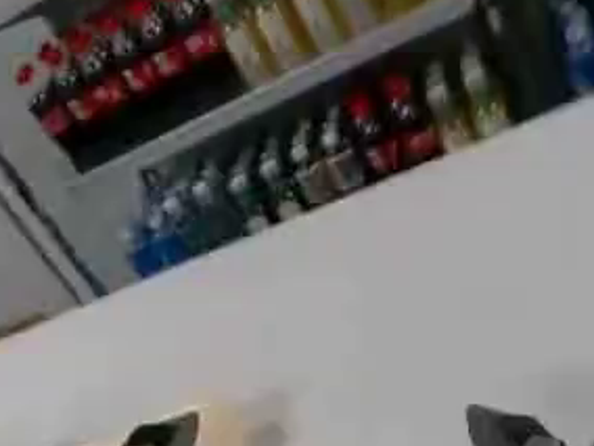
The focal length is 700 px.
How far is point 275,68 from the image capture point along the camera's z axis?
4.289 feet

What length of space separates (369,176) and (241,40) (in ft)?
1.150

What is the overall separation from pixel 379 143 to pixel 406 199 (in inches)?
32.84

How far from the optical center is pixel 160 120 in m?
1.398

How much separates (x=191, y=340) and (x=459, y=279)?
0.202 m

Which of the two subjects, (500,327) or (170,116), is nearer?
(500,327)

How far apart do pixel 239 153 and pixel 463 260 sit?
119.7 centimetres

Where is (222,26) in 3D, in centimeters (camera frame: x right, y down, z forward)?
(-13.3, -35.1, 128.9)

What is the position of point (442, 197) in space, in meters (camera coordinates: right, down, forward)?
(0.102, -0.017, 0.488)

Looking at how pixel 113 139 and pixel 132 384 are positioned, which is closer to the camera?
pixel 132 384

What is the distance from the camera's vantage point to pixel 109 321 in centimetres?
59.7

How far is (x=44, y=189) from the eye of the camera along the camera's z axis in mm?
1503

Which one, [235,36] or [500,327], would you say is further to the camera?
[235,36]

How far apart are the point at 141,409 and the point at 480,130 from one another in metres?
0.991

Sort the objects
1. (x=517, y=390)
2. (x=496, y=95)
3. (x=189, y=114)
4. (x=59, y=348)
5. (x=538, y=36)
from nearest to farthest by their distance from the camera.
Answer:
(x=517, y=390) < (x=59, y=348) < (x=538, y=36) < (x=496, y=95) < (x=189, y=114)

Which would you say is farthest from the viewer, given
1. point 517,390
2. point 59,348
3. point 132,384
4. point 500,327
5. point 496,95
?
point 496,95

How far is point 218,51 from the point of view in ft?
4.311

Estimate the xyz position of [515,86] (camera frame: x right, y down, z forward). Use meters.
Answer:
(0.384, -0.236, 1.225)

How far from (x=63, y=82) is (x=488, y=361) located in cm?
123.4

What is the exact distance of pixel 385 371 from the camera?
0.362 meters

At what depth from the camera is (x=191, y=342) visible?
495 mm

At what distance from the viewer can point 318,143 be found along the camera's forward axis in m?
1.404

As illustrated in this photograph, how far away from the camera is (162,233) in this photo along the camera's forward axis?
4.905 ft
